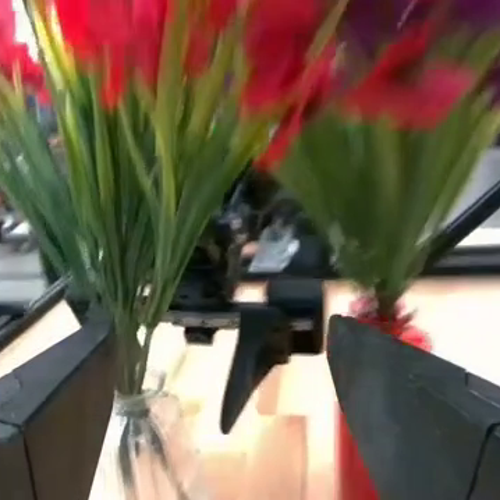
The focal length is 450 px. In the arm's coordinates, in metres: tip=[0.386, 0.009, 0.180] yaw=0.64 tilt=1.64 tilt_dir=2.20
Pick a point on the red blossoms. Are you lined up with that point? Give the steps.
Red blossoms: at (124, 42)
Where the gripper would land if lowered straight down: below the picture
Offset right in the picture ≈ -0.018 m
Offset up in the picture ≈ 0.037 m
Picture right, in the arm's axes = (cos(yaw), sin(yaw)) = (cos(0.64), sin(0.64)) = (0.802, 0.597)
Picture up, in the arm's axes = (-sin(yaw), cos(yaw)) = (-0.597, 0.802)
Move = offset right × picture right + offset up × picture up = -0.018 × (0.802, 0.597) + 0.037 × (-0.597, 0.802) = (-0.037, 0.019) m
Target = tip + move = (0.386, 0.009) + (-0.037, 0.019) = (0.349, 0.028) m
Length of the move = √((-0.037)² + 0.019²) = 0.042 m
Lined up (within 0.02 m)? 0.042 ≥ 0.02, so no
